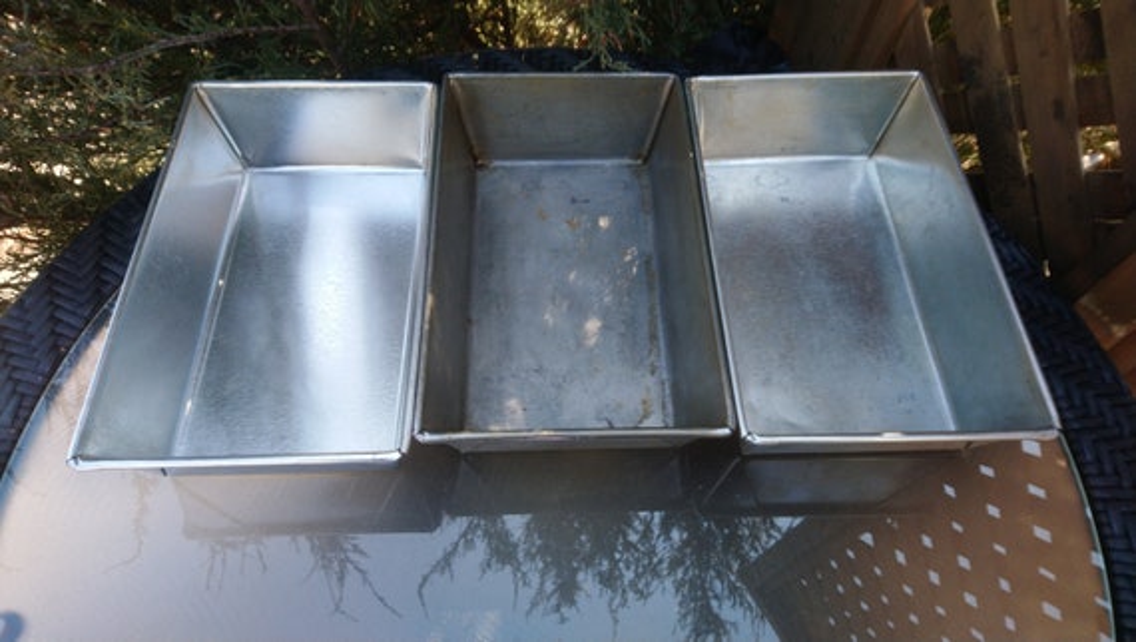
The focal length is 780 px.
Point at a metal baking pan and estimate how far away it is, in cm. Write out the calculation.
Position in the image: (274, 286)
Endpoints: (186, 465), (369, 86)
Apparent span = sqrt((369 - 186)^2 + (465 - 86)^2) = 421 px
Actual span: about 19.0 cm
Distance = focal length * actual span / apparent span = 780 * 19.0 / 421 = 35.2 cm
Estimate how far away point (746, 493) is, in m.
0.307
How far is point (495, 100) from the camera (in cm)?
38.7
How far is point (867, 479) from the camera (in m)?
0.307
